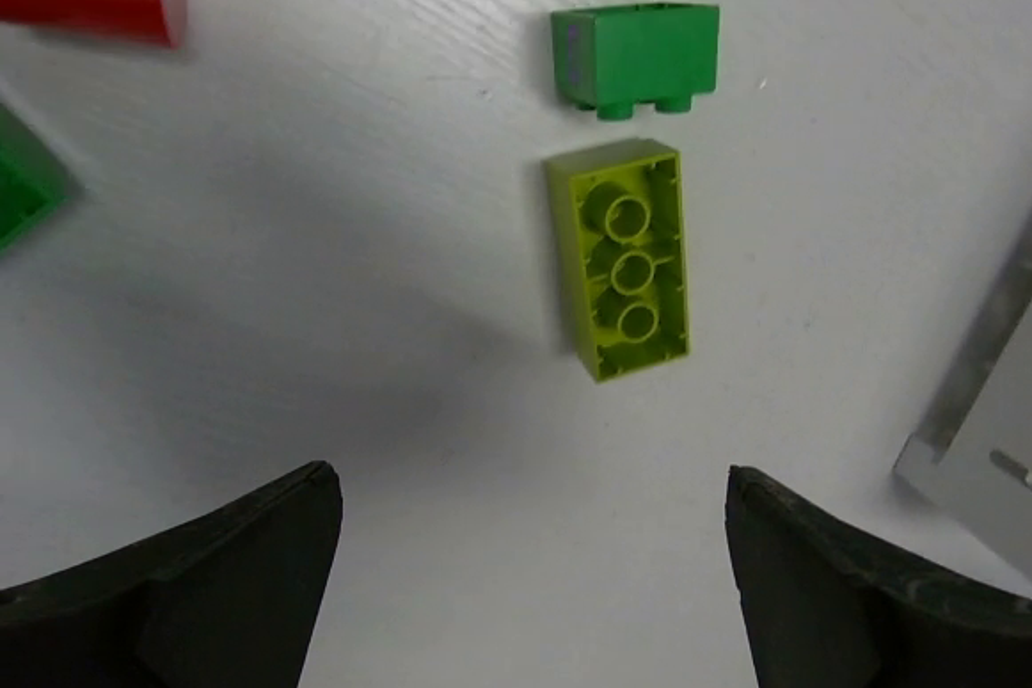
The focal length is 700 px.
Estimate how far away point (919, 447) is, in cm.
30.2
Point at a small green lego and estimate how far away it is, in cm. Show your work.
Location: (617, 191)
Endpoints: (609, 145), (644, 366)
Apparent size = √((644 - 609)² + (366 - 145)²) = 224 px
Actual size ≈ 6.5 cm
Depth = focal length × actual size / apparent size = 700 × 6.5 / 224 = 20.3 cm
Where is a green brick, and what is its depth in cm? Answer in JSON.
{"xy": [32, 180], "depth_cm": 14.4}
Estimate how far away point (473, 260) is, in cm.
20.6
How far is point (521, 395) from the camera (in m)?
0.234
